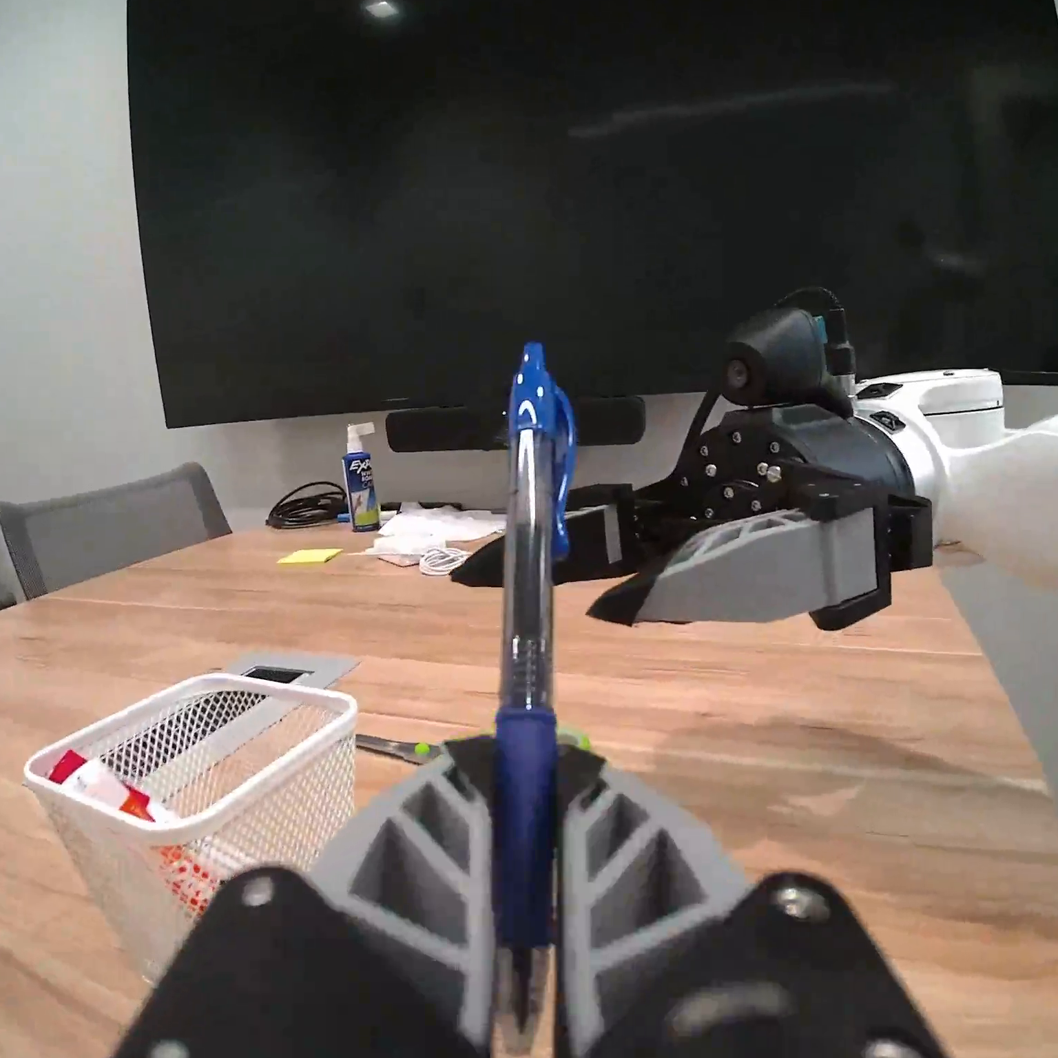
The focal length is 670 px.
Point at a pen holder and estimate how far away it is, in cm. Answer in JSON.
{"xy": [266, 699], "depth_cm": 28.4}
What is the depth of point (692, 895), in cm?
8.0
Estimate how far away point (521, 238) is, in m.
1.047
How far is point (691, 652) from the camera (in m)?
0.569
